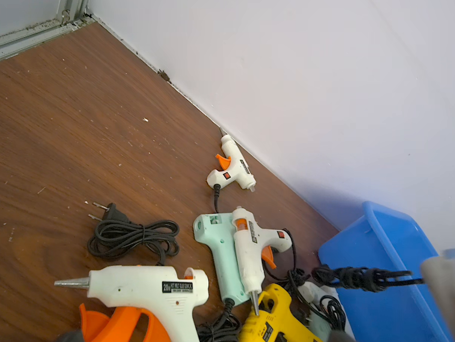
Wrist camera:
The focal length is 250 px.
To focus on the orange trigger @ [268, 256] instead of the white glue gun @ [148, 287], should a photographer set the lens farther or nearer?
Farther
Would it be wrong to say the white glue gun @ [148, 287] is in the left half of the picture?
No
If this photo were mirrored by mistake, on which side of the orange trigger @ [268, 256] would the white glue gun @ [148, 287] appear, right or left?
Right
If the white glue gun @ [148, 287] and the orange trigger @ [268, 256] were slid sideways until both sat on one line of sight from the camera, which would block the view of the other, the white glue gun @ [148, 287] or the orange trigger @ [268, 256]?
The white glue gun
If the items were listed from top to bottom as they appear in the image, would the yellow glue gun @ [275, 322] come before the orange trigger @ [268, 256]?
No
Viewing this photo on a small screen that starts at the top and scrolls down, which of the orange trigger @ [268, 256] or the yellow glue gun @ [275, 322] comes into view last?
The yellow glue gun
